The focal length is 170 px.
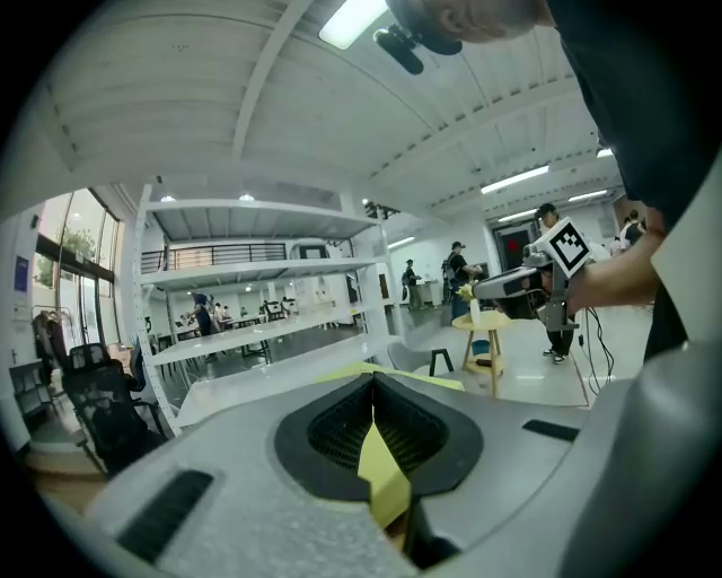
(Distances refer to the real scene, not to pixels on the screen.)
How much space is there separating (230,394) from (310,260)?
112.4 cm

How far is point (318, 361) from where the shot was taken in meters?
1.433

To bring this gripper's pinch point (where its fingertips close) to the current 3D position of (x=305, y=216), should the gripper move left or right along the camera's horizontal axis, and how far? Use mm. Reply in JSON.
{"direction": "left", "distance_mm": 521}

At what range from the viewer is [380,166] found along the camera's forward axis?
222.8cm

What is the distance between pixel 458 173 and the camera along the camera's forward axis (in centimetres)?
252.1

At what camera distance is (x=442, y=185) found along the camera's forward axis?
115.59 inches

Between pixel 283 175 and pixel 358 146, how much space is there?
0.974 meters

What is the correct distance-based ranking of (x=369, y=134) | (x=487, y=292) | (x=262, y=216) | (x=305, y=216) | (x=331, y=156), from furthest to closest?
(x=331, y=156) > (x=369, y=134) > (x=305, y=216) > (x=262, y=216) > (x=487, y=292)

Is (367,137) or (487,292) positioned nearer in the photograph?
(487,292)

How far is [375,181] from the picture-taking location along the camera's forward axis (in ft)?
8.016

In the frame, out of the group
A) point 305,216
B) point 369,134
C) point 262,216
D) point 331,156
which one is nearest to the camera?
point 262,216

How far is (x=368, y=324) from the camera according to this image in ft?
7.256

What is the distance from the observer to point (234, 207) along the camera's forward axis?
86.9 cm

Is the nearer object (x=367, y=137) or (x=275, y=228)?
(x=275, y=228)

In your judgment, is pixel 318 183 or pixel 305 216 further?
pixel 318 183

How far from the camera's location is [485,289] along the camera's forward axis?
0.801ft

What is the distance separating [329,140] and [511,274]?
7.453ft

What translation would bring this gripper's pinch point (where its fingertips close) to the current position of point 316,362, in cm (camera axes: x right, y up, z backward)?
(-45.8, -59.7, -130.0)

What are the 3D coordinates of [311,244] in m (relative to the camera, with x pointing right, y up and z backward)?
(-0.475, 0.387, -1.400)

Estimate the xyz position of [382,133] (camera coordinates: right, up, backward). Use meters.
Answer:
(0.183, 1.833, -1.596)

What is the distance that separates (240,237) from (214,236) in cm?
24.1

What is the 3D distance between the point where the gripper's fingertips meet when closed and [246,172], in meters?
2.291

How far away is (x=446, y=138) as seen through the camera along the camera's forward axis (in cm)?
154.6

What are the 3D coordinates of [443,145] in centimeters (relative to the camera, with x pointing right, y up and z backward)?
(92.4, 175.0, -160.1)

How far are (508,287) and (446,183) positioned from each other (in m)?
3.617

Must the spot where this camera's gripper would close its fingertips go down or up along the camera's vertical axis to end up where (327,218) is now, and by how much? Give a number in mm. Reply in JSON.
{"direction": "up", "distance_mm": 689}

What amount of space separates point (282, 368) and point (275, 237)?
1274 millimetres
